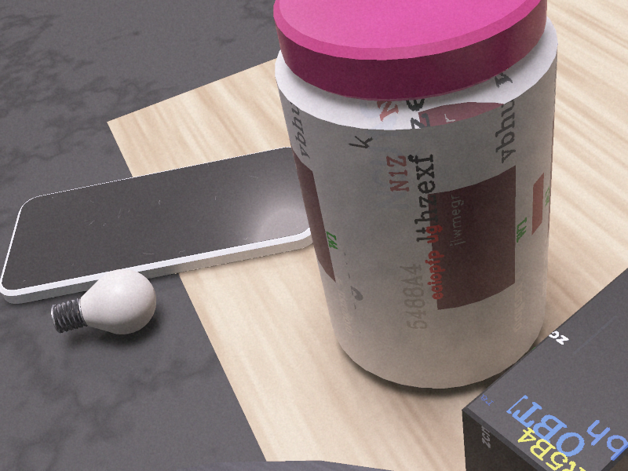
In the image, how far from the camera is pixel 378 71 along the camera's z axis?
7.47 inches

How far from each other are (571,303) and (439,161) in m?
0.118

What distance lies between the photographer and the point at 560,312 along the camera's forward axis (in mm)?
290

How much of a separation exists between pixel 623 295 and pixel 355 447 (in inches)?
4.62

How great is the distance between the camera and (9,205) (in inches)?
15.69

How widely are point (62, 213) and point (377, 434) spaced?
7.55 inches

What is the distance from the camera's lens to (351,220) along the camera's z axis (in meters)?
0.226

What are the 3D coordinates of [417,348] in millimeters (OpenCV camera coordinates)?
(33, 37, 254)

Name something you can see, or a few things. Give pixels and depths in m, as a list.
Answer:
- phone (156, 224): 0.353 m

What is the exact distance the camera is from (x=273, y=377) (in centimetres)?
29.0

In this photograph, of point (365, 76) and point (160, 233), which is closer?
point (365, 76)

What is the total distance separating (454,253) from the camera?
0.225 m

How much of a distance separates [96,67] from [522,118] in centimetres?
35.4

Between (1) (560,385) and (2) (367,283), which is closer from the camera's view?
(1) (560,385)

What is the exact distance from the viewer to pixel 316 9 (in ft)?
0.682

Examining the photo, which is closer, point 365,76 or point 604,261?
point 365,76

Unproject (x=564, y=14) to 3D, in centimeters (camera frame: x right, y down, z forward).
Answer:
(14.2, -12.5, 44.5)

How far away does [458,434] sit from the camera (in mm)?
260
